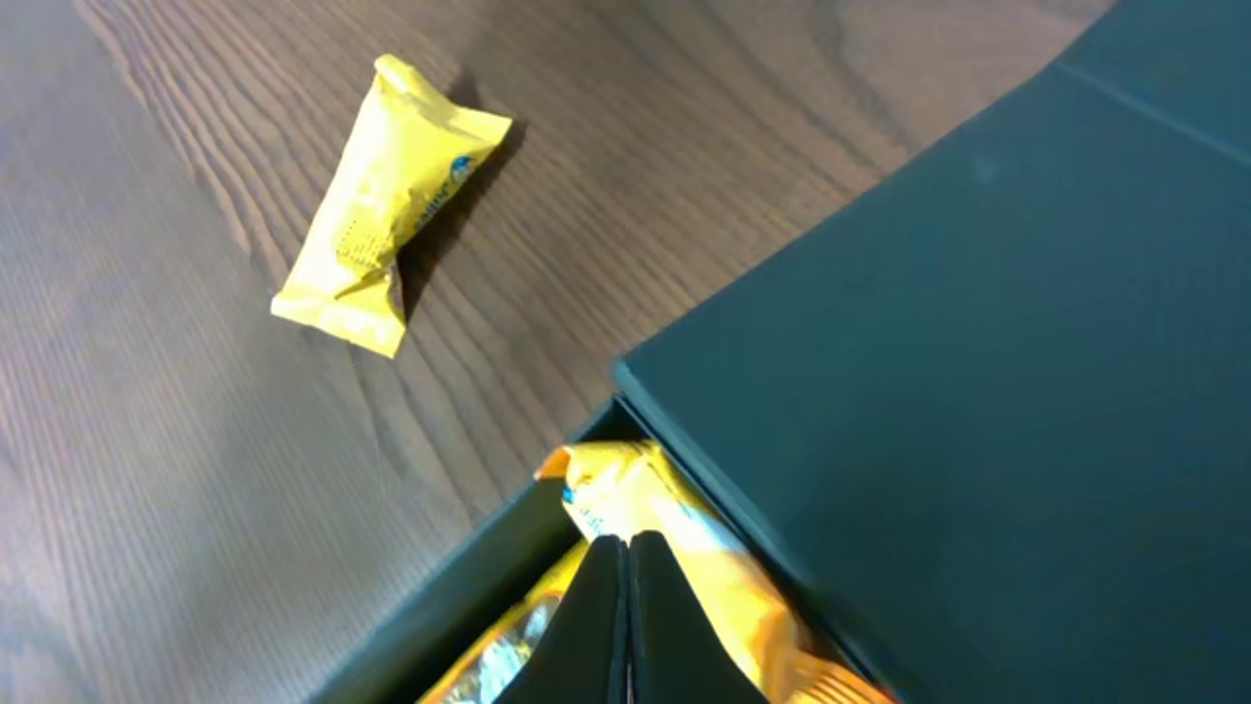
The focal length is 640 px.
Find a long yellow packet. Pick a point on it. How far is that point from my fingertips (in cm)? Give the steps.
Where the fingertips would meet: at (618, 581), depth ≈ 9.5 cm
Long yellow packet: at (423, 139), depth ≈ 25.8 cm
Ahead = object depth - fingertip depth = 25.8 - 9.5 = 16.3 cm
Right of the fingertips ≈ -8.0 cm
Down from the fingertips ≈ -12.0 cm
Total distance = √(ahead² + right² + down²) = √(16.3² + (-8.0)² + (-12.0)²) = 21.8 cm
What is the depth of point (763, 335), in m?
0.147
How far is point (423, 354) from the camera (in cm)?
26.6
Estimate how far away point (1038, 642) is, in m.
0.112
